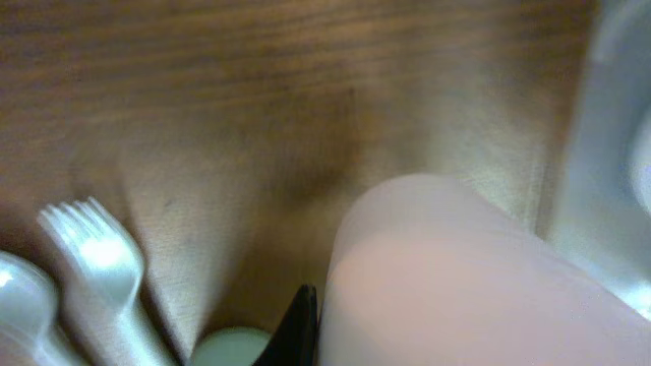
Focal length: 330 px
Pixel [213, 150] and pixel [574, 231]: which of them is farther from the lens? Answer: pixel [574, 231]
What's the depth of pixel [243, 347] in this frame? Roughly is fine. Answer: around 0.17 m
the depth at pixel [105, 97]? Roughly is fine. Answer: around 0.12 m
